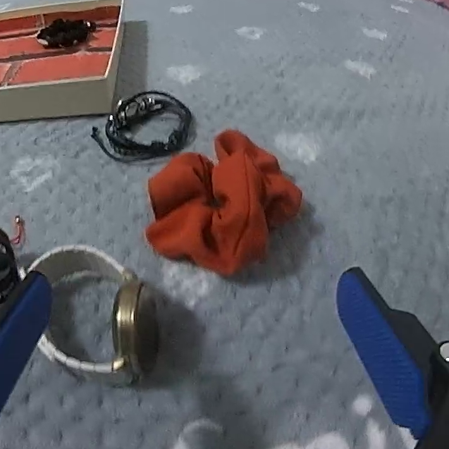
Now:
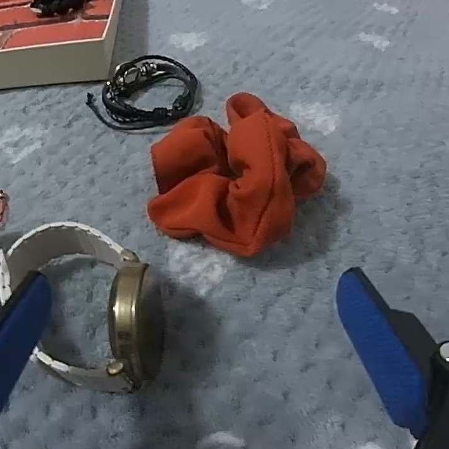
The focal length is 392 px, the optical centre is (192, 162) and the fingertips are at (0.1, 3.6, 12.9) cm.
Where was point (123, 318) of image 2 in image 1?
[124, 325]
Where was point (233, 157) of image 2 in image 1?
[217, 190]
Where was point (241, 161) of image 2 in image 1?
[224, 194]
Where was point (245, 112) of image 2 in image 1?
[231, 149]
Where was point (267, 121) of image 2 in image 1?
[246, 161]
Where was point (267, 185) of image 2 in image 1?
[243, 217]
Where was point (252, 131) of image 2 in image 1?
[234, 168]
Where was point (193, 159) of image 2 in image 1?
[184, 191]
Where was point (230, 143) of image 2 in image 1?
[215, 178]
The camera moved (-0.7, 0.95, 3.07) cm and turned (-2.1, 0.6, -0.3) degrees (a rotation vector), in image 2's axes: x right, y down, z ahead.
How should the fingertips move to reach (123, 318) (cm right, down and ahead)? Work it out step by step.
Match in image 1: (124, 325)
Lens distortion: too large to triangulate
Estimated depth ≈ 11.4 cm
Right of the camera ≈ -2.1 cm
Down from the camera ≈ 4.9 cm
Offset = (right, down, depth) − fingertips = (-2.1, 4.9, 11.4) − (0.1, 3.6, 12.9) = (-2.2, 1.3, -1.5) cm
Between the fingers? maybe
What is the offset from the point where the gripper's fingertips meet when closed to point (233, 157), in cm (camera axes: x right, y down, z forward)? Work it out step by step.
Match in image 1: (217, 190)
Lens distortion: small
Corrected for the turn = (217, 190) rotated by (2.1, -0.6, 0.3) degrees = (213, 176)
Disparity in x = 213 − 233 = -20 px
Pixels from centre = 213 − 192 = 21 px
Depth = (focal length × move right − pixels from centre × move ahead) ÷ disparity = (392 × (-0.7) − 21 × 3.07) ÷ (-20) = (-274.4 − 64.47) ÷ (-20) = -338.87 ÷ (-20) = 16.9 cm
Right of the camera = (x − centre x) × depth ÷ focal length = (233 − 192) × 16.9 ÷ 392 = 1.8 cm
Down from the camera = (y − centre y) × depth ÷ focal length = (157 − 162) × 16.9 ÷ 392 = -0.2 cm
Offset = (right, down, depth) − fingertips = (1.8, -0.2, 16.9) − (0.1, 3.6, 12.9) = (1.7, -3.8, 4.0) cm
Between the fingers? no
